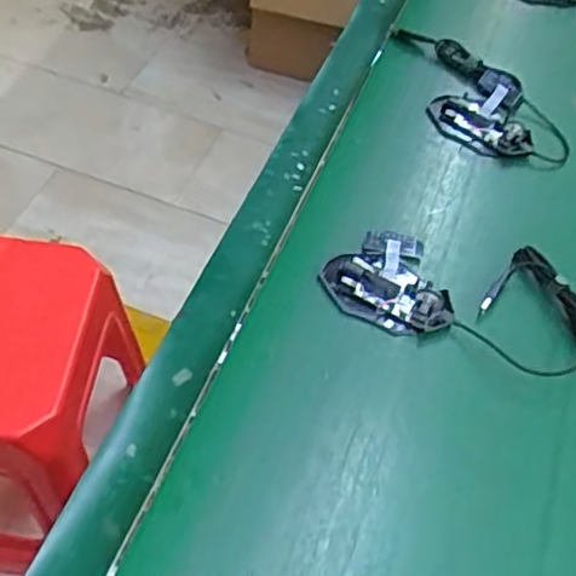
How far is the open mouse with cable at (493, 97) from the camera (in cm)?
82.6
